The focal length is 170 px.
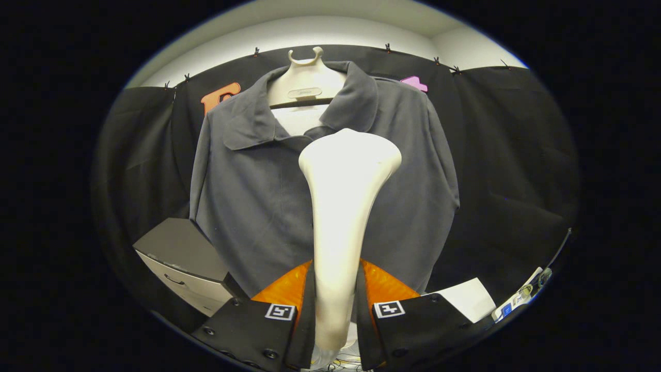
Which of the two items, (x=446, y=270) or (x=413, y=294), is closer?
(x=413, y=294)

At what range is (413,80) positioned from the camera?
687 mm

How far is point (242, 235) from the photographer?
0.746ft

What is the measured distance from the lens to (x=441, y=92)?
702mm

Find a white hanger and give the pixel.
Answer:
[305, 78]

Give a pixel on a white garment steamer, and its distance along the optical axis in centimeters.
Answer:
(343,206), 11.2 centimeters

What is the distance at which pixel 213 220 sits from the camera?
21.8 cm

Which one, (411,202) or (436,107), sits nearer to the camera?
(411,202)

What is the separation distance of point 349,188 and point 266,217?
0.542ft

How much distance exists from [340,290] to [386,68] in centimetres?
105.8

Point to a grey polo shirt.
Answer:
[248,196]

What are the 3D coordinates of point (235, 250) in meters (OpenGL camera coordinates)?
(-0.172, -0.125, -0.230)

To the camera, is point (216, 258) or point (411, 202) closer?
point (411, 202)

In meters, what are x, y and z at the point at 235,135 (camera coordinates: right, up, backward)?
(-0.149, 0.089, -0.205)

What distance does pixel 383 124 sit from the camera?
0.21 metres

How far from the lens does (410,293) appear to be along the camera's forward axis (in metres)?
0.07

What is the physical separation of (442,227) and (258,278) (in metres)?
0.34

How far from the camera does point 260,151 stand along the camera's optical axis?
215 mm

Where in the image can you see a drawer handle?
[177, 282]

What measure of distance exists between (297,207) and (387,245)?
0.15m

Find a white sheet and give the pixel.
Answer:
[467, 299]

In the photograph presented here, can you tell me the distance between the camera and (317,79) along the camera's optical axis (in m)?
0.20
